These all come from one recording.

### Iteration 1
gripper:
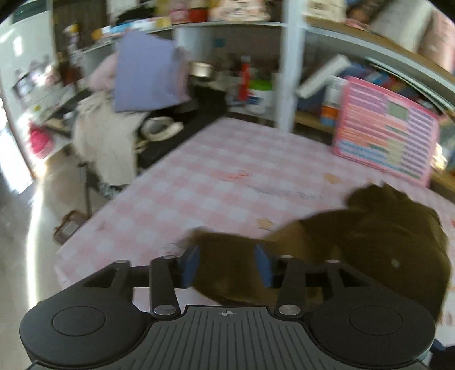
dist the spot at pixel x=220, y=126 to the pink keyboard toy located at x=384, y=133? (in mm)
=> 450 millimeters
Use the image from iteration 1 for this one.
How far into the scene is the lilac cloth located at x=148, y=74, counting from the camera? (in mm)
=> 435 millimeters

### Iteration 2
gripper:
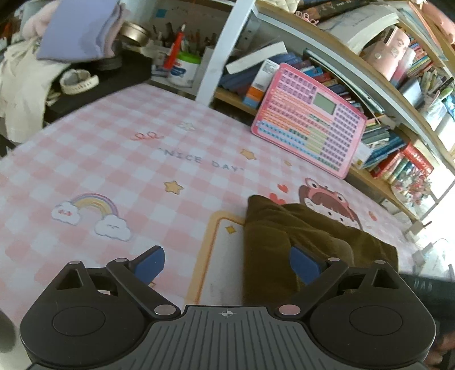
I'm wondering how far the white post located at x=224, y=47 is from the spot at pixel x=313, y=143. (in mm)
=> 340 millimeters
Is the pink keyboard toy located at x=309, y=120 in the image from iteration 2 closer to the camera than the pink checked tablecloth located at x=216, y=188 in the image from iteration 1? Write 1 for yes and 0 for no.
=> 0
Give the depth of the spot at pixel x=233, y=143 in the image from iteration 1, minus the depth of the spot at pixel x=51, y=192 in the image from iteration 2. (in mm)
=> 310 millimeters

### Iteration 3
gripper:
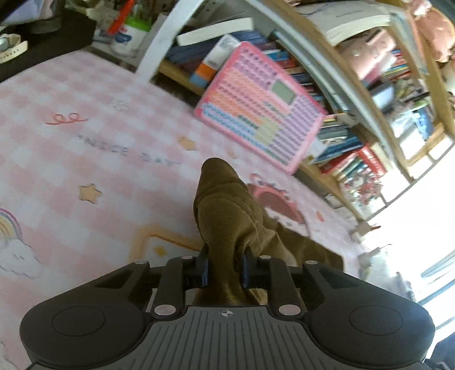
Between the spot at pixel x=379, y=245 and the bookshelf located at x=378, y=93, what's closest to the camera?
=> The bookshelf located at x=378, y=93

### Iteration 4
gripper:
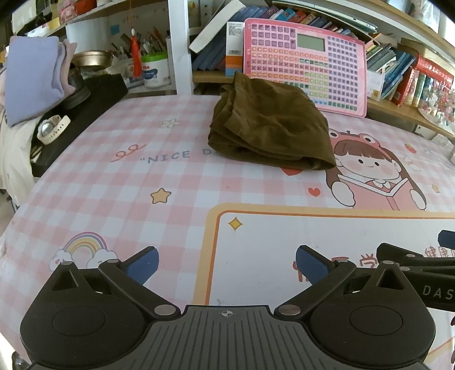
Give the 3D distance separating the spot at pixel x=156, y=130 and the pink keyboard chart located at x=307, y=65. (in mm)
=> 360 millimeters
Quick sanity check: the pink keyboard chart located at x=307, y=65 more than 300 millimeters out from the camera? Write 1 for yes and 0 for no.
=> 1
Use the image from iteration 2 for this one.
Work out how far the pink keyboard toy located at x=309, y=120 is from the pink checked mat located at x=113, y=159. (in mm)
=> 474 millimeters
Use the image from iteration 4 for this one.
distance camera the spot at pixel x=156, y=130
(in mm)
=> 358 millimeters
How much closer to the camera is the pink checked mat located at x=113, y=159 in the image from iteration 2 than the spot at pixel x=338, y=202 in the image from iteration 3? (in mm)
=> 451 millimeters
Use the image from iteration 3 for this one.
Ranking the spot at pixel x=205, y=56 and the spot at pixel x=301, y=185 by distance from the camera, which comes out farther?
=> The spot at pixel x=301, y=185
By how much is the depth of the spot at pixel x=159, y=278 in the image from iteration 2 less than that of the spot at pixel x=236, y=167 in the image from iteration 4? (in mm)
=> 92 millimeters
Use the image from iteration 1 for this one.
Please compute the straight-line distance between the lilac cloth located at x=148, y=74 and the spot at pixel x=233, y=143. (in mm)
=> 280 millimeters
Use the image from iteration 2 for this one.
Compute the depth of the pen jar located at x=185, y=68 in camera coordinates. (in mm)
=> 531 millimeters
